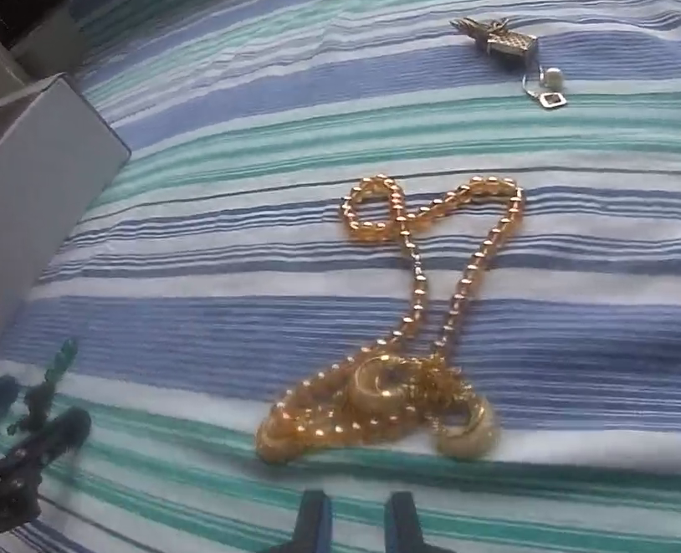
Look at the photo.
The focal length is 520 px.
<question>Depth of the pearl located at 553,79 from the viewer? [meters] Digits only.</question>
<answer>0.254</answer>
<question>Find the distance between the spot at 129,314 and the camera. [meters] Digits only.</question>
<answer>0.288</answer>
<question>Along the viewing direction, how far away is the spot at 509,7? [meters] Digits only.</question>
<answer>0.328</answer>
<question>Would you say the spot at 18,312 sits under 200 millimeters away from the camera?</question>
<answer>No.</answer>
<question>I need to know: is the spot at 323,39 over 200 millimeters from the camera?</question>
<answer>Yes.</answer>
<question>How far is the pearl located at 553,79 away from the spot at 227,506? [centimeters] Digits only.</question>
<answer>26.9</answer>
